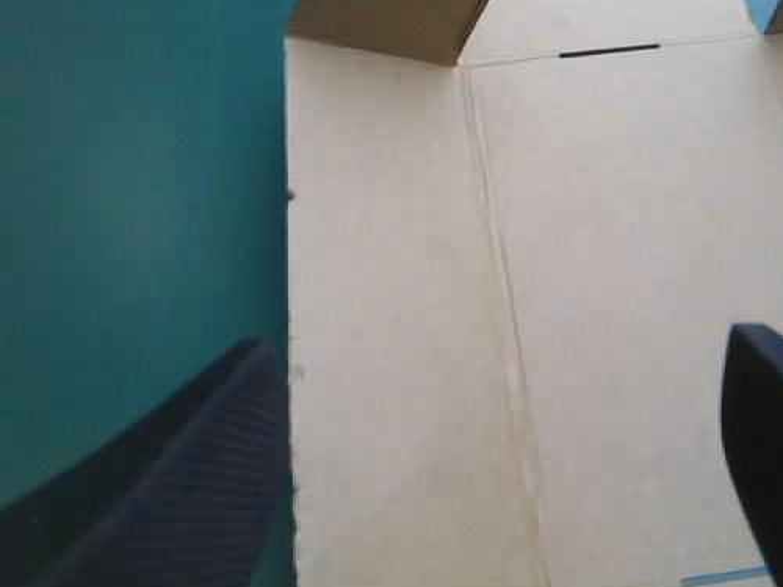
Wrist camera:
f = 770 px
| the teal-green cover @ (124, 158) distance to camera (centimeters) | 40.6 |
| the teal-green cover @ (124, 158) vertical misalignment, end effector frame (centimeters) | 6.0 down |
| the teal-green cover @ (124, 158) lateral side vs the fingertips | left |
